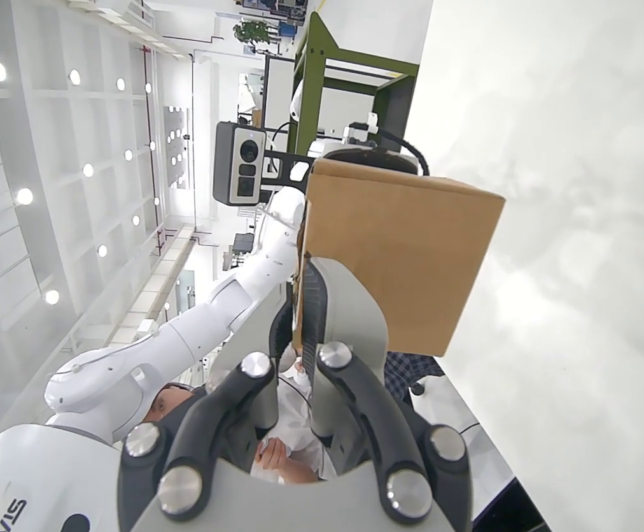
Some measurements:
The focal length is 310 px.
Is the surface at <604, 446> nearer the camera than the carton at <399, 244> is? -> No
Tell me the distance from the camera to the surface at <20, 387>. Round it. -> Approx. 344 centimeters
Tell me the distance between the surface at <20, 387> and the carton at <399, 244>. Round it. -> Approx. 536 centimeters
Quick sanity check: the surface at <486, 297> more than 87 centimeters out from the camera? -> No
